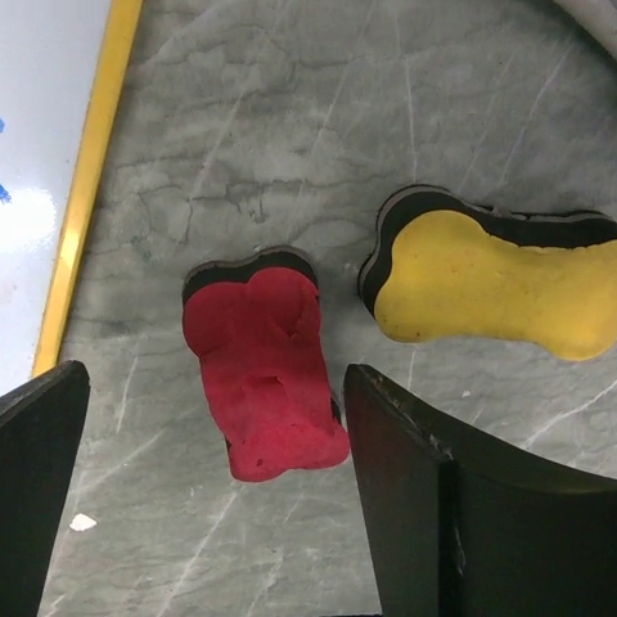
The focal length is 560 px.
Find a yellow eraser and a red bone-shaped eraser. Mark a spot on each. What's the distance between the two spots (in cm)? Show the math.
Yellow eraser: pixel (512, 283), depth ≈ 14.3 cm
Red bone-shaped eraser: pixel (268, 361), depth ≈ 14.5 cm
Gap in the image plane ≈ 6.6 cm
Depth gap = 14.5 − 14.3 = 0.2 cm
Total distance = √(gap in the image plane² + depth gap²) = √(6.6² + 0.2²) = 6.6 cm
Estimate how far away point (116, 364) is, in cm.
17.0
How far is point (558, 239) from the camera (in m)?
0.140
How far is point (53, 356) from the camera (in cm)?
16.2
